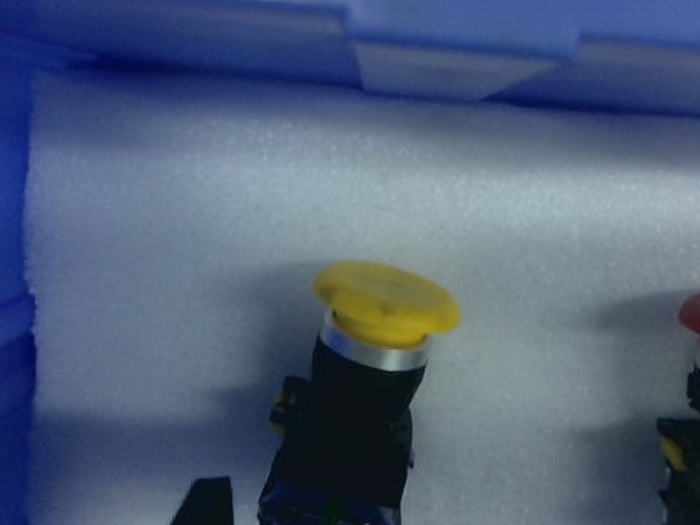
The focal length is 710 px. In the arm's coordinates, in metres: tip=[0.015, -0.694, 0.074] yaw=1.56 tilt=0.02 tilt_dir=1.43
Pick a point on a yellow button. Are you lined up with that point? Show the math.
Yellow button: pixel (382, 305)
Going straight down, the gripper lands at: (428, 408)
Gap right in the picture ≈ -0.012 m
Gap up in the picture ≈ 0.038 m
Picture right, in the arm's axes = (cos(yaw), sin(yaw)) = (cos(1.56), sin(1.56)) = (0.011, 1.000)
Picture up, in the arm's axes = (-sin(yaw), cos(yaw)) = (-1.000, 0.011)
Move = gap right × picture right + gap up × picture up = -0.012 × (0.011, 1.000) + 0.038 × (-1.000, 0.011) = (-0.038, -0.012) m
New position = tip + move = (0.015, -0.694) + (-0.038, -0.012) = (-0.023, -0.706) m
Distance to move = √((-0.038)² + (-0.012)²) = 0.040 m
Lined up (within 0.02 m)? 0.040 ≥ 0.02, so no
